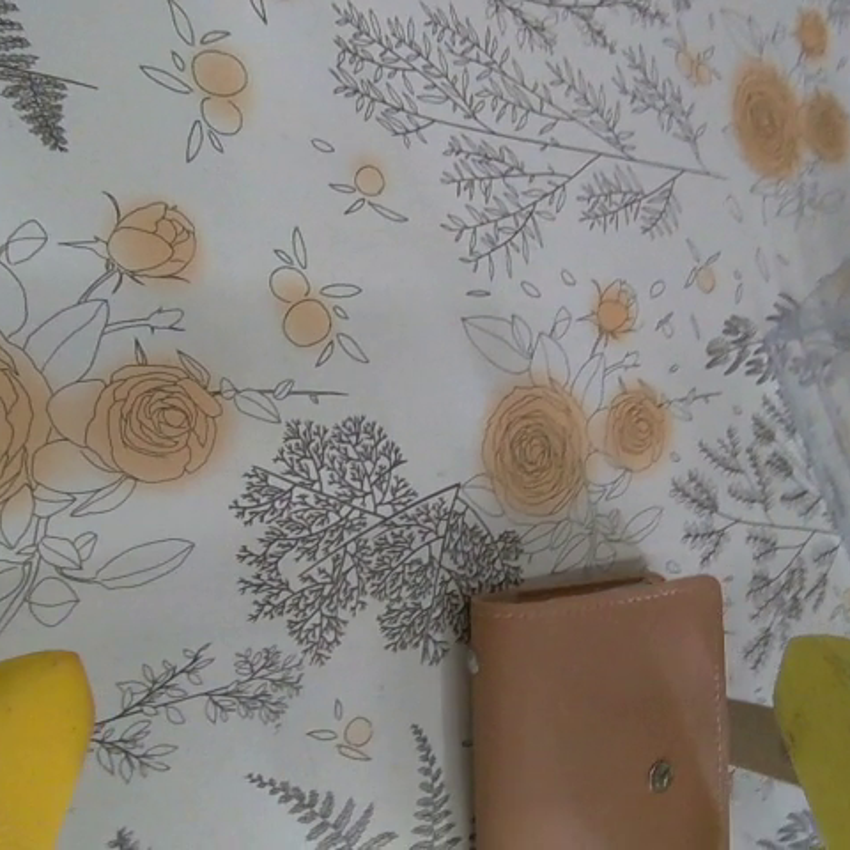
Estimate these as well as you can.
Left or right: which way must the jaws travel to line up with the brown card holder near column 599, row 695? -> right
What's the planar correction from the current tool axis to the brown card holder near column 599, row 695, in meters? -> 0.045 right and 0.070 down
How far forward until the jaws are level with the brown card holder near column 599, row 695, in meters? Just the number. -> 0.062
